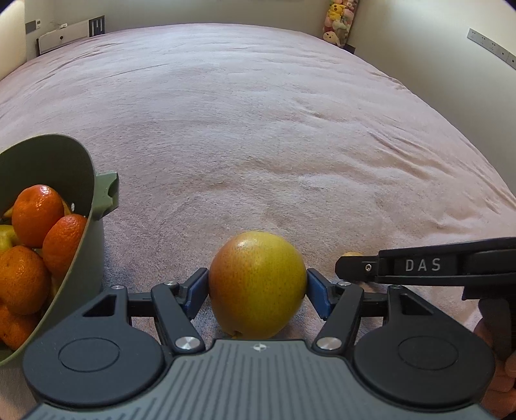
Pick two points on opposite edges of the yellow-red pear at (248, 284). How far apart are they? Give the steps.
True span: about 5.4 cm
Opposite edges: (209, 284), (306, 284)
Span in pixels = 306 - 209 = 97 px
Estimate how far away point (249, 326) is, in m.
0.12
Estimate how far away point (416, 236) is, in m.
0.24
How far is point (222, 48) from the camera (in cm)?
60.7
